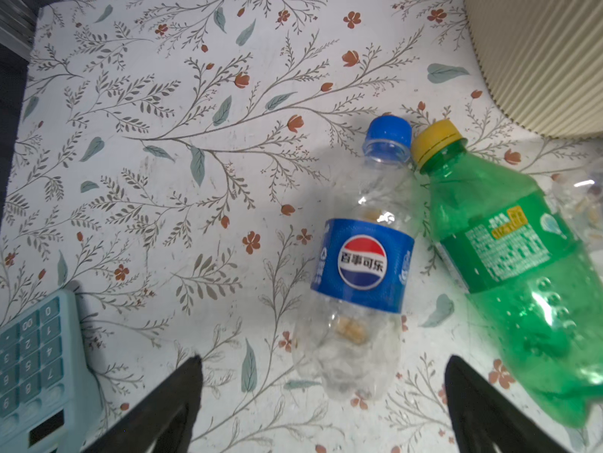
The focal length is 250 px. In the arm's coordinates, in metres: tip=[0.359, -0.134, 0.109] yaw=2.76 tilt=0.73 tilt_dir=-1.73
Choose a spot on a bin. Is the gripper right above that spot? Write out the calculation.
Bin: at (571, 62)
Spot straight below the gripper: (344, 335)
Offset right in the picture ≈ 0.132 m
Offset up in the picture ≈ 0.138 m
Picture right, in the arm's axes = (cos(yaw), sin(yaw)) = (cos(2.76), sin(2.76)) = (-0.928, 0.372)
Picture up, in the arm's axes = (-sin(yaw), cos(yaw)) = (-0.372, -0.928)
Move = offset right * picture right + offset up * picture up = 0.132 * (-0.928, 0.372) + 0.138 * (-0.372, -0.928) = (-0.174, -0.079) m
New position = tip + move = (0.359, -0.134) + (-0.174, -0.079) = (0.185, -0.213) m
Length of the move = sqrt((-0.174)^2 + (-0.079)^2) = 0.191 m
Lined up (within 0.02 m)? 0.191 >= 0.02, so no
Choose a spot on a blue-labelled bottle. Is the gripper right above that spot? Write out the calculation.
Blue-labelled bottle: at (363, 255)
Spot straight below the gripper: (344, 335)
Offset right in the picture ≈ 0.019 m
Offset up in the picture ≈ 0.045 m
Picture right, in the arm's axes = (cos(yaw), sin(yaw)) = (cos(2.76), sin(2.76)) = (-0.928, 0.372)
Picture up, in the arm's axes = (-sin(yaw), cos(yaw)) = (-0.372, -0.928)
Move = offset right * picture right + offset up * picture up = 0.019 * (-0.928, 0.372) + 0.045 * (-0.372, -0.928) = (-0.034, -0.035) m
New position = tip + move = (0.359, -0.134) + (-0.034, -0.035) = (0.325, -0.169) m
Length of the move = sqrt((-0.034)^2 + (-0.035)^2) = 0.049 m
Lined up (within 0.02 m)? 0.049 >= 0.02, so no
